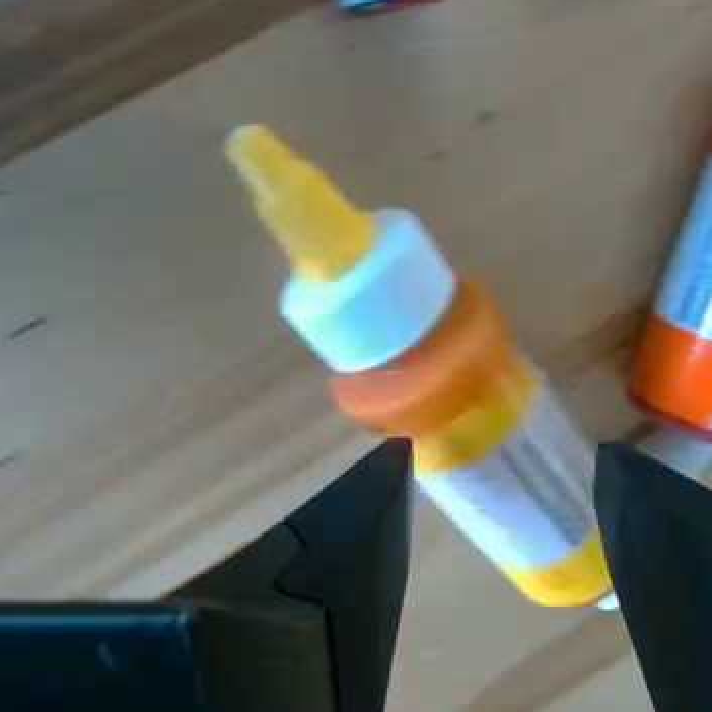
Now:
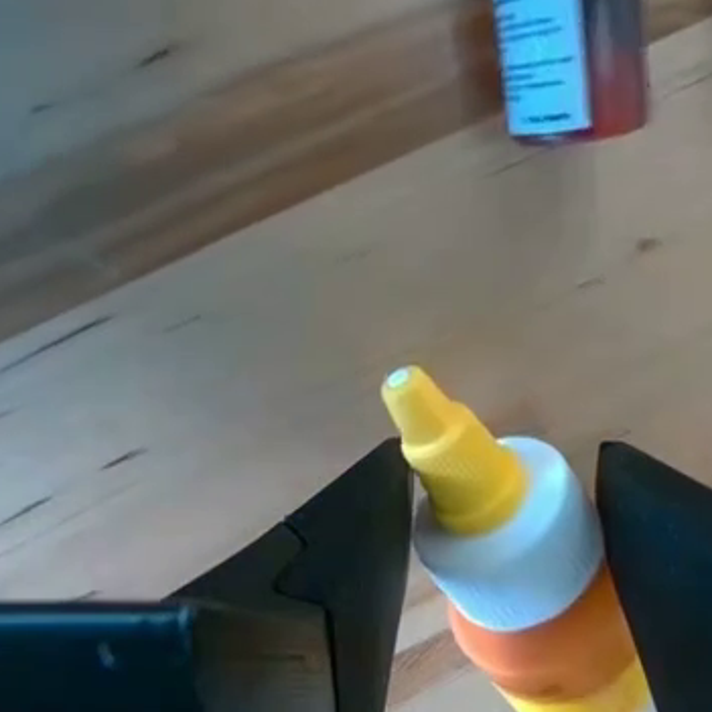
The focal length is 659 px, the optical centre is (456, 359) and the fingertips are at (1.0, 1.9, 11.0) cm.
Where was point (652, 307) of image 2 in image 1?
[498, 174]
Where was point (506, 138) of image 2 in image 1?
[341, 12]
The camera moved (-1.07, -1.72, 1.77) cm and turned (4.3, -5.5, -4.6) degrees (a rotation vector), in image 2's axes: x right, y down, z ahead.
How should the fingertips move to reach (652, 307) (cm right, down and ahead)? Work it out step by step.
Same point in image 1: (498, 174)
Lens distortion: small
Corrected for the turn = (498, 174) rotated by (-4.3, 5.5, 4.6) degrees = (573, 231)
Parallax in x = 573 - 652 = -79 px
Pixels from centre = 573 - 456 = 117 px
Depth = (focal length * move right - pixels from centre * move ahead) / parallax = (659 * (-1.07) - 117 * 1.77) / (-79) = (-705.13 - 207.09) / (-79) = -912.22 / (-79) = 11.5 cm
Right of the camera = (x - centre x) * depth / focal length = (652 - 456) * 11.5 / 659 = 3.4 cm
Down from the camera = (y - centre y) * depth / focal length = (307 - 359) * 11.5 / 659 = -0.9 cm
From the fingertips = (right, down, depth) - fingertips = (3.4, -0.9, 11.5) - (1.0, 1.9, 11.0) = (2.4, -2.8, 0.5) cm
Is that point where the fingertips would close? no
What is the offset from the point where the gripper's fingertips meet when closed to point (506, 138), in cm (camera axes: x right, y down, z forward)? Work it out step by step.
Same point in image 1: (341, 12)
Lens distortion: small
Corrected for the turn = (341, 12) rotated by (-4.3, 5.5, 4.6) degrees = (433, 71)
Parallax in x = 433 - 506 = -73 px
Pixels from centre = 433 - 456 = -23 px
Depth = (focal length * move right - pixels from centre * move ahead) / parallax = (659 * (-1.07) - (-23) * 1.77) / (-73) = (-705.13 - (-40.71)) / (-73) = -664.42 / (-73) = 9.1 cm
Right of the camera = (x - centre x) * depth / focal length = (506 - 456) * 9.1 / 659 = 0.7 cm
Down from the camera = (y - centre y) * depth / focal length = (138 - 359) * 9.1 / 659 = -3.1 cm
From the fingertips = (right, down, depth) - fingertips = (0.7, -3.1, 9.1) - (1.0, 1.9, 11.0) = (-0.3, -5.0, -1.9) cm
Is that point where the fingertips would close? no
